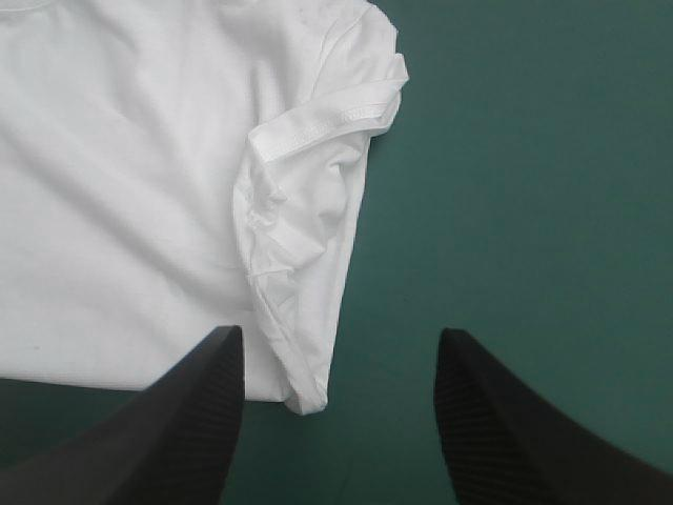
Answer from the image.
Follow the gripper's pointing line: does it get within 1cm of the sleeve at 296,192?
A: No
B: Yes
A
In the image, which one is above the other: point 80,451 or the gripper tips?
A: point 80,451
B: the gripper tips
B
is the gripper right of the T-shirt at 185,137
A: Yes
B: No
A
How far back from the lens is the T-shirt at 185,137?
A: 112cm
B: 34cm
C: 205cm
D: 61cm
B
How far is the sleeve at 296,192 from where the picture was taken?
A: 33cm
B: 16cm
A
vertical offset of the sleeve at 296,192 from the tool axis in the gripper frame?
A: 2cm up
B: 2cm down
B
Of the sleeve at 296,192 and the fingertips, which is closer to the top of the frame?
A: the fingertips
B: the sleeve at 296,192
B
